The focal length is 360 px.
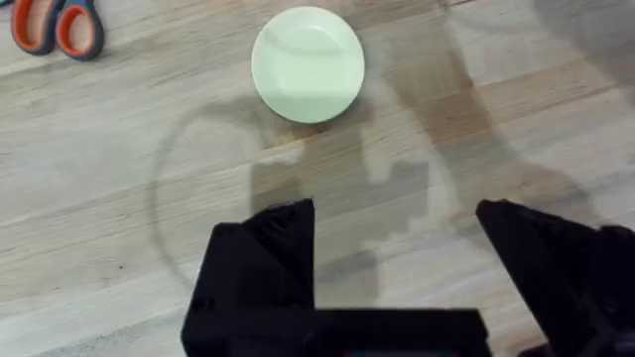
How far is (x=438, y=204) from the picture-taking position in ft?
1.327

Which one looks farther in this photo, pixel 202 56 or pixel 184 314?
pixel 184 314

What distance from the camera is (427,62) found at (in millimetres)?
386

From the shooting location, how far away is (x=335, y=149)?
38.6 cm

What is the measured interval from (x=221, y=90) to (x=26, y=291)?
0.948ft

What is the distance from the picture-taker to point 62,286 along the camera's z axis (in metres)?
0.375

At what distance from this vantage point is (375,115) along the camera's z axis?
387 mm

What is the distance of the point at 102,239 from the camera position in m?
0.374

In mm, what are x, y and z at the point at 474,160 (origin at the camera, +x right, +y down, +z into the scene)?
(178, -25, 403)

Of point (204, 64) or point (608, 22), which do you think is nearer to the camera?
point (204, 64)

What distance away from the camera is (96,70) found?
0.355m

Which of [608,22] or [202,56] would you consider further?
[608,22]

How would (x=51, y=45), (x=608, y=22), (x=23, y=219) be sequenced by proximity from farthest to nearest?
(x=608, y=22)
(x=23, y=219)
(x=51, y=45)

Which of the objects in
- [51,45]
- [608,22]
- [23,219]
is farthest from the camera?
[608,22]

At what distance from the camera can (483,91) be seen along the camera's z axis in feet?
1.296

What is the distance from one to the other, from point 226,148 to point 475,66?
0.922ft

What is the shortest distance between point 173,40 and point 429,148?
11.34 inches

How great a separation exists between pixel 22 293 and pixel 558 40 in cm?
63.1

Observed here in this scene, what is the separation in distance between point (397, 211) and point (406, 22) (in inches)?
7.94

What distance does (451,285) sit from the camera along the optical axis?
418 mm

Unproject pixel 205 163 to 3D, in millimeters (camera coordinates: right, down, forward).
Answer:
(-113, -20, 375)

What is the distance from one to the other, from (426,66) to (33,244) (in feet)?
1.466

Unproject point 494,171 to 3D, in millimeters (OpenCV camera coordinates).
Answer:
(202, -13, 406)
